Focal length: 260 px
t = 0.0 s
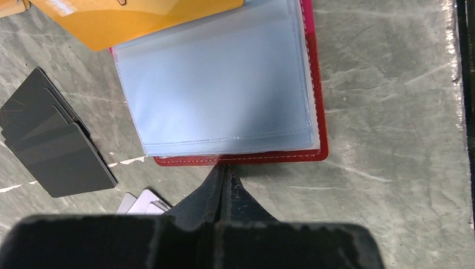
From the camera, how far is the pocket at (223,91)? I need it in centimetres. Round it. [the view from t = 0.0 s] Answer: From where the picture was taken, the pocket at (223,91) is about 12 cm away.
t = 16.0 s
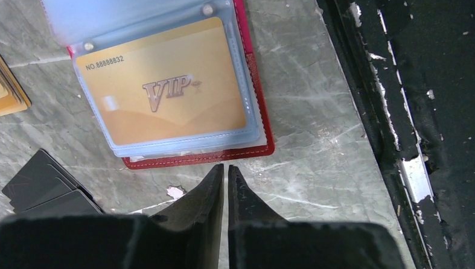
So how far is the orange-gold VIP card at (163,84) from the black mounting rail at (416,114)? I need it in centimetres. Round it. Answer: A straight line from the orange-gold VIP card at (163,84) to the black mounting rail at (416,114) would be 13 cm long.
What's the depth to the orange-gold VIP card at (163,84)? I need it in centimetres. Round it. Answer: The distance between the camera and the orange-gold VIP card at (163,84) comes out to 13 cm.
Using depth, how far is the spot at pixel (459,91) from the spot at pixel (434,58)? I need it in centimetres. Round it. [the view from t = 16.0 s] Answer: distance from the spot at pixel (459,91) to the spot at pixel (434,58) is roughly 2 cm
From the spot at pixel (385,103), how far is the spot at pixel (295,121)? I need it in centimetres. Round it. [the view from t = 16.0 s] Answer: A straight line from the spot at pixel (385,103) to the spot at pixel (295,121) would be 4 cm long.
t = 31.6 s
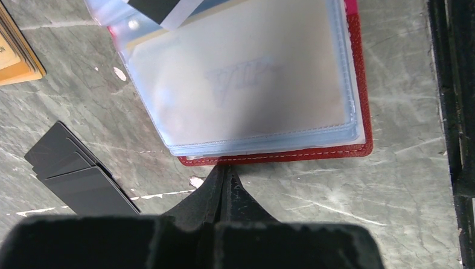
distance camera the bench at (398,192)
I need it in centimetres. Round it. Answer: The bench at (398,192) sits 12 cm from the camera.
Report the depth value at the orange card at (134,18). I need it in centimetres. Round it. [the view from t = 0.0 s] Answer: As far as I can tell, the orange card at (134,18) is 11 cm from the camera.
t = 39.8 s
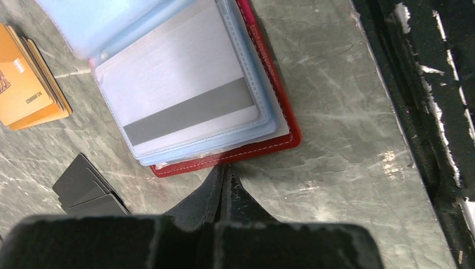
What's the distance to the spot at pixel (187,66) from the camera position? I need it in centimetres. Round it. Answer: The camera is separated from the spot at pixel (187,66) by 11 cm.
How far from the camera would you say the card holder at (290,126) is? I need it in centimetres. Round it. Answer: Measured from the camera, the card holder at (290,126) is 12 cm away.
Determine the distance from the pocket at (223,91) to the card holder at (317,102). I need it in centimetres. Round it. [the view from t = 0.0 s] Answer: The straight-line distance between the pocket at (223,91) and the card holder at (317,102) is 4 cm.
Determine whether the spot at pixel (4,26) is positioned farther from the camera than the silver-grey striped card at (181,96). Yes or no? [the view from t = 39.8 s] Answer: yes
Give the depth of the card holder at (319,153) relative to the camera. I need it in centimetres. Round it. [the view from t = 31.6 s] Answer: Relative to the camera, the card holder at (319,153) sits at a depth of 12 cm.
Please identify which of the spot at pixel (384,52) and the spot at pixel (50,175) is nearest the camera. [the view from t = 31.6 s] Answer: Of the spot at pixel (384,52) and the spot at pixel (50,175), the lower depth value goes to the spot at pixel (384,52).
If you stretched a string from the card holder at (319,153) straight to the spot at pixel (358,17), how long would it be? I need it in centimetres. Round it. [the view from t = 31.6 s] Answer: The distance separating the card holder at (319,153) and the spot at pixel (358,17) is roughly 6 cm.
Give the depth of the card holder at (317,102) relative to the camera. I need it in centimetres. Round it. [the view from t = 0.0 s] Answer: The distance between the camera and the card holder at (317,102) comes out to 12 cm.
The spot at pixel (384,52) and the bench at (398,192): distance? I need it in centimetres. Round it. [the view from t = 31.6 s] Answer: The distance from the spot at pixel (384,52) to the bench at (398,192) is 7 cm.
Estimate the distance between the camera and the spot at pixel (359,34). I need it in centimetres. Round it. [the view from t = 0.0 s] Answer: As far as I can tell, the spot at pixel (359,34) is 10 cm from the camera.
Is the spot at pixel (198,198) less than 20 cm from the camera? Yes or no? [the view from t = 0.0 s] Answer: yes
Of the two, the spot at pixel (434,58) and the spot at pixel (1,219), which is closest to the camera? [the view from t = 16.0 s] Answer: Of the spot at pixel (434,58) and the spot at pixel (1,219), the camera is closer to the spot at pixel (434,58).
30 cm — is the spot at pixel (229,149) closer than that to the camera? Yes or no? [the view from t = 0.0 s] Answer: yes
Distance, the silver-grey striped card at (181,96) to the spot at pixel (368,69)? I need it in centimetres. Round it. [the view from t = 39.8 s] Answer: Going straight from the silver-grey striped card at (181,96) to the spot at pixel (368,69) covers 8 cm.
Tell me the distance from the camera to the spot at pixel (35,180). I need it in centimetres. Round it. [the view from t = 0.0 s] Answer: The camera sees the spot at pixel (35,180) at a depth of 23 cm.
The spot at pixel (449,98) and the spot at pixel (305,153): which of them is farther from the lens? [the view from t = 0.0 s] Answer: Comparing how far the spot at pixel (449,98) and the spot at pixel (305,153) are from the camera, the farther is the spot at pixel (305,153).
